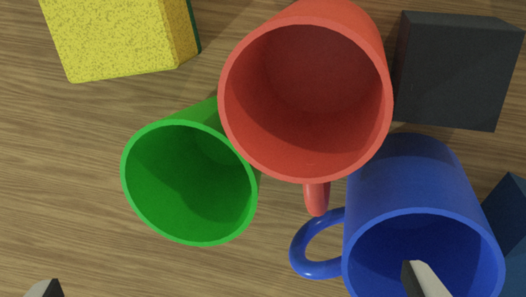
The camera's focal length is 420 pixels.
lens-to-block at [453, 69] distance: 19.2 cm.
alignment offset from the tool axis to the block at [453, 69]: Right 9.7 cm, up 1.3 cm.
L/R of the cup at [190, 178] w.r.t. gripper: Left.
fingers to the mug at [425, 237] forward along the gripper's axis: 13.3 cm.
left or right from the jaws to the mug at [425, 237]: Right.
